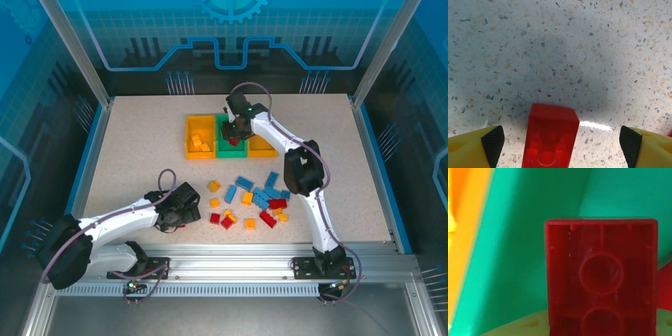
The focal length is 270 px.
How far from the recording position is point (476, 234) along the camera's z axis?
97mm

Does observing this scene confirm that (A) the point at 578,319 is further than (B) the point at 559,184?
No

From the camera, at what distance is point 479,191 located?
9.7cm

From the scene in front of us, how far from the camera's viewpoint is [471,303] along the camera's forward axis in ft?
0.329

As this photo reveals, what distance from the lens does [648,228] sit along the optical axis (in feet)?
0.223

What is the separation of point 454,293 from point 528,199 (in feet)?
0.141

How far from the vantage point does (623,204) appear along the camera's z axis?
0.150 meters

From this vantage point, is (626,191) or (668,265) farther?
(626,191)

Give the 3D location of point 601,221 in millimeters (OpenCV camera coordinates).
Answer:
(11, -8, 69)

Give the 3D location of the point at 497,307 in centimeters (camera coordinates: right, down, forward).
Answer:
(-2.3, 2.1, 10.8)

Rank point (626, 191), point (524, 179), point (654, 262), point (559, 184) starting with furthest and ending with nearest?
point (626, 191) → point (559, 184) → point (524, 179) → point (654, 262)

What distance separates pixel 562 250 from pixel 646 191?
9.2cm

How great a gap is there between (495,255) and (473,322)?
2.5 cm

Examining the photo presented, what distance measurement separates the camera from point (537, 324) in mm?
83

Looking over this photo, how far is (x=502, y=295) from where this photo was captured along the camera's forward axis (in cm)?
10.9

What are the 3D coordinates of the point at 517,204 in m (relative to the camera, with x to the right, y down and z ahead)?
(-0.015, -0.017, 0.096)

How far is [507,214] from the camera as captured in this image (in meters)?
0.093

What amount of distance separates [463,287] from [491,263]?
14mm

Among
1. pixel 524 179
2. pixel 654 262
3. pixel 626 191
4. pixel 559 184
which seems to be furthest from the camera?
pixel 626 191

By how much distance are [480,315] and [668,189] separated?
0.361 feet

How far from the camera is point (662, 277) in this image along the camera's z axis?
125 millimetres

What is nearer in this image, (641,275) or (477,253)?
(641,275)
